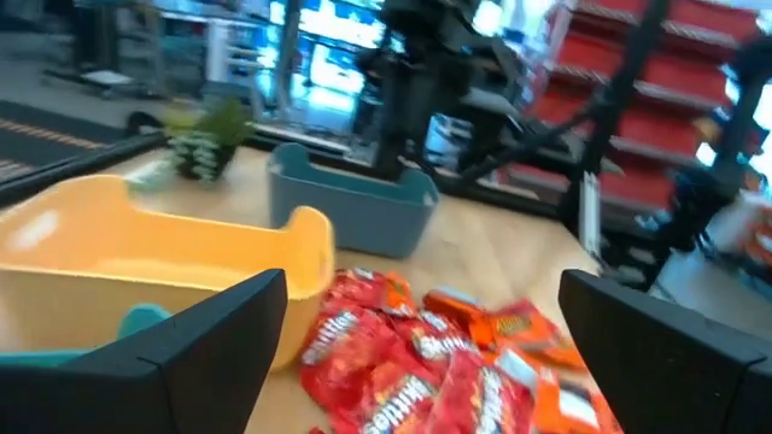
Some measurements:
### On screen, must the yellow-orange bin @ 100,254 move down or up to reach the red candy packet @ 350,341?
Down

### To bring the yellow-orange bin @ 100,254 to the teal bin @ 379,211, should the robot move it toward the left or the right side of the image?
Right

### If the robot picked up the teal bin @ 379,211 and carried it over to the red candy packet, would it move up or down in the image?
Down

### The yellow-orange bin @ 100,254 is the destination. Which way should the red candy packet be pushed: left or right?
Left

